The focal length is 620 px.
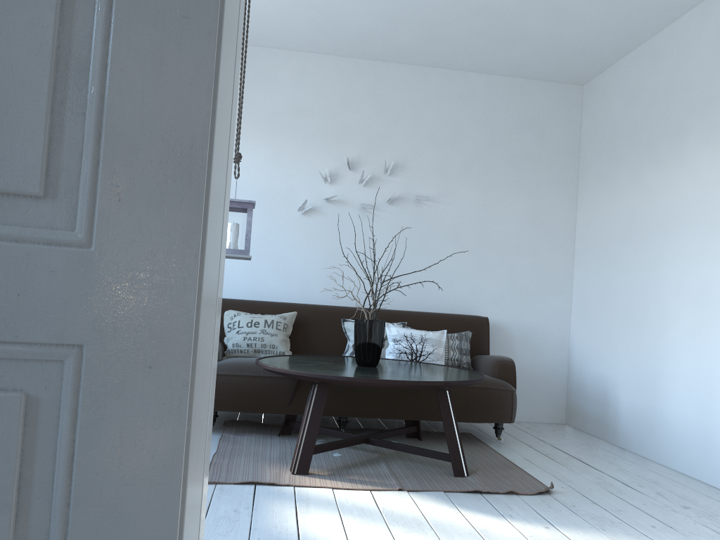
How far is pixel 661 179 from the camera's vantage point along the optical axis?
4036 mm

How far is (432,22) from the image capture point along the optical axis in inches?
168

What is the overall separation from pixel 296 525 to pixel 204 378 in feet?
5.23

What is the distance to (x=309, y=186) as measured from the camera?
487 cm

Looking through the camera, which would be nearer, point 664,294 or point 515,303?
point 664,294

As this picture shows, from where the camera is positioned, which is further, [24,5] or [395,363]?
[395,363]

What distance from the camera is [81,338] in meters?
0.73

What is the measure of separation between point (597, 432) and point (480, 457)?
4.59ft

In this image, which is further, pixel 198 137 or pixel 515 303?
pixel 515 303

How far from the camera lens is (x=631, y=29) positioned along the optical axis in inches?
164

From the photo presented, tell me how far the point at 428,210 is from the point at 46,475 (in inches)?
175

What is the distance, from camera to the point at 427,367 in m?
3.80

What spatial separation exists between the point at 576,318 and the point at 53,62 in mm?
4822

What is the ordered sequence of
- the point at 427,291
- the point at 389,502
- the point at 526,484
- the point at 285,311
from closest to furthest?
the point at 389,502, the point at 526,484, the point at 285,311, the point at 427,291

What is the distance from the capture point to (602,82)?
4896 mm

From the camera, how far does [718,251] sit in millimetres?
3463

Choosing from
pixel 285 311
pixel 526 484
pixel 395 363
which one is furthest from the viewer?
pixel 285 311

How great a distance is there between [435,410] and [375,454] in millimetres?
574

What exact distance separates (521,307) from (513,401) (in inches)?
46.7

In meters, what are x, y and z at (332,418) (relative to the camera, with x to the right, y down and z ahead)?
(-0.20, 1.02, 4.65)

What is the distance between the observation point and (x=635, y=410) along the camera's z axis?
413 cm

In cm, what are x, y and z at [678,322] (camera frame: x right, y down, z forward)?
(192, 25, 376)

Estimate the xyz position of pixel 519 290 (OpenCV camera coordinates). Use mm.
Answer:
(1303, 70, 5077)
